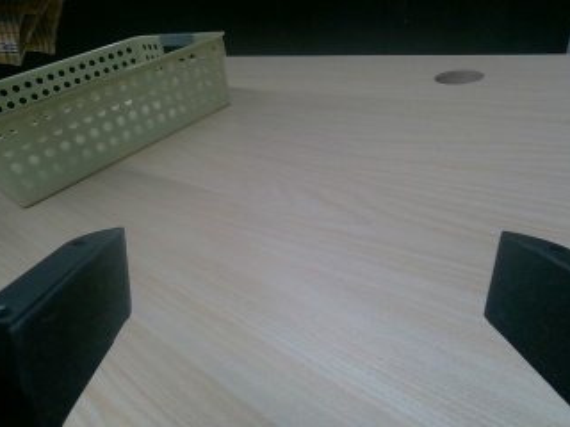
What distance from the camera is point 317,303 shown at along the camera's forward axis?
0.657 feet

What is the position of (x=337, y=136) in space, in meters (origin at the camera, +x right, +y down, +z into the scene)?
(0.048, -0.072, 0.362)

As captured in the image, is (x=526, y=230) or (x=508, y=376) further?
(x=526, y=230)

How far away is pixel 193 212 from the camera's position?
11.60 inches

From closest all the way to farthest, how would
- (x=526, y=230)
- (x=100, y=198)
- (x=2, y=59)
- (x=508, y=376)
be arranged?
(x=508, y=376) → (x=526, y=230) → (x=2, y=59) → (x=100, y=198)

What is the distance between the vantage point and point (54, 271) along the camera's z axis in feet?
0.226

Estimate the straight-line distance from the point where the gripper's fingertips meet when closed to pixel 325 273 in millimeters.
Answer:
109

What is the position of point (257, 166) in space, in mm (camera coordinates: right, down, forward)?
(-25, -41, 340)

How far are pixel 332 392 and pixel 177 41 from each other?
1.620 feet

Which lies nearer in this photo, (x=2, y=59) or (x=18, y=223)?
(x=2, y=59)

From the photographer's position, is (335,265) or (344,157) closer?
(335,265)

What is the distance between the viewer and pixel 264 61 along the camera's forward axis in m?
0.673

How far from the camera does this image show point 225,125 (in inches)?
17.25

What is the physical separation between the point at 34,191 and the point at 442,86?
0.424 meters

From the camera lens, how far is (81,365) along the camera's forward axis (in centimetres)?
7.1

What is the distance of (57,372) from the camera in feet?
0.209

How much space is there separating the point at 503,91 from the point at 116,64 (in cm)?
49.6

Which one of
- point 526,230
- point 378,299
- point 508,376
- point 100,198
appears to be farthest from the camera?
point 100,198

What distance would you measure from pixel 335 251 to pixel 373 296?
1.60 inches

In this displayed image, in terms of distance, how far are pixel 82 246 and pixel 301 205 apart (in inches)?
8.09

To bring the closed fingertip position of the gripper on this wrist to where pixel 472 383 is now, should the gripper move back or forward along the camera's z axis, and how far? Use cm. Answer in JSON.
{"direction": "forward", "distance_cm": 4.1}

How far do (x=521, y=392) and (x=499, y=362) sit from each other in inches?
0.53

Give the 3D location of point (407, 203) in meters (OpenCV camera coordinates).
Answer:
(0.080, -0.006, 0.257)

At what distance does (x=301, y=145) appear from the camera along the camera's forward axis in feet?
1.185

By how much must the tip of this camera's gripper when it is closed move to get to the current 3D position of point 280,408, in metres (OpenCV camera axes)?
(-0.006, 0.073, 0.044)

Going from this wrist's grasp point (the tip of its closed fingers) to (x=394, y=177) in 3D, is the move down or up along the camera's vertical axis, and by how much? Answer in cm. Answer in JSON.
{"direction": "up", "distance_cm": 3.3}

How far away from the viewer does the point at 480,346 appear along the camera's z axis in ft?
0.544
